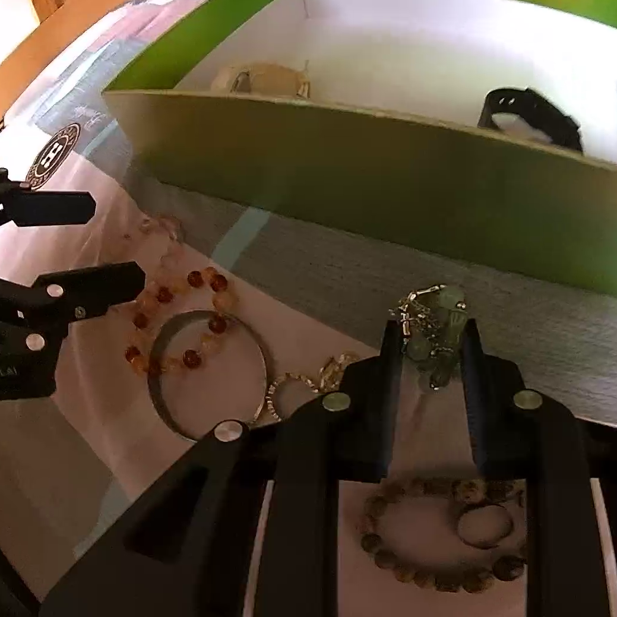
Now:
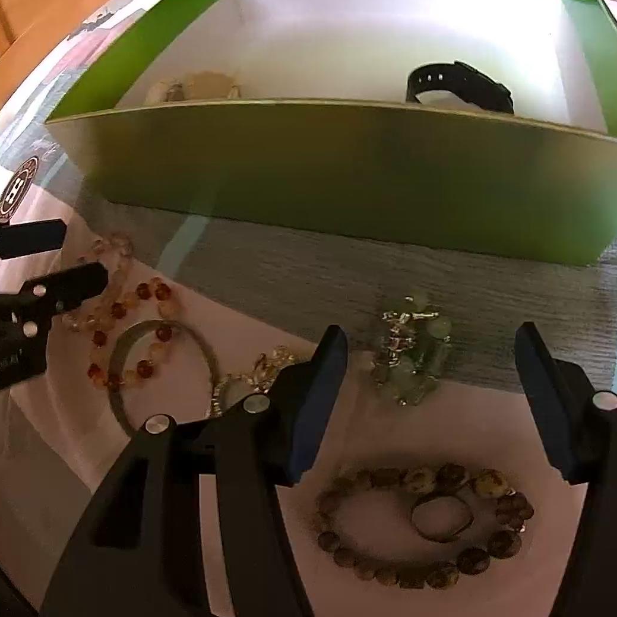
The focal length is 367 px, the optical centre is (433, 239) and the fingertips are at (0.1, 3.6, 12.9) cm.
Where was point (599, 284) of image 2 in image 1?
out of view
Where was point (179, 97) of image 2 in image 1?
[246, 86]
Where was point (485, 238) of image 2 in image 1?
[550, 266]
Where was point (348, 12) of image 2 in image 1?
[415, 22]
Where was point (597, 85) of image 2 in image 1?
out of view
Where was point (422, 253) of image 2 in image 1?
[486, 273]
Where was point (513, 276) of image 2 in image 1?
[568, 303]
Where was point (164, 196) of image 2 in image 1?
[222, 185]
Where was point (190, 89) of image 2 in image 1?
[257, 79]
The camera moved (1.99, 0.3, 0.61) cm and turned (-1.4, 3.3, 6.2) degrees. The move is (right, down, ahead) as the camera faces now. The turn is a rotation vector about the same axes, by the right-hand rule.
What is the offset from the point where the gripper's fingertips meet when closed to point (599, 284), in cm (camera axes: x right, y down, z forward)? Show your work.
In image 1: out of view, so can't triangulate
Estimated depth ≈ 14.1 cm
Right of the camera ≈ 6.9 cm
Down from the camera ≈ 1.9 cm
From the fingertips = (right, down, depth) − fingertips = (6.9, 1.9, 14.1) − (0.1, 3.6, 12.9) = (6.8, -1.7, 1.2) cm
Between the fingers? no
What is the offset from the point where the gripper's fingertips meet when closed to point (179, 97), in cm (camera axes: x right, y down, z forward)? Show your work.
In image 1: (246, 86)
Lens distortion: too large to triangulate
Estimated depth ≈ 15.6 cm
Right of the camera ≈ -14.1 cm
Down from the camera ≈ -7.9 cm
From the fingertips = (right, down, depth) − fingertips = (-14.1, -7.9, 15.6) − (0.1, 3.6, 12.9) = (-14.2, -11.5, 2.7) cm
Between the fingers? no
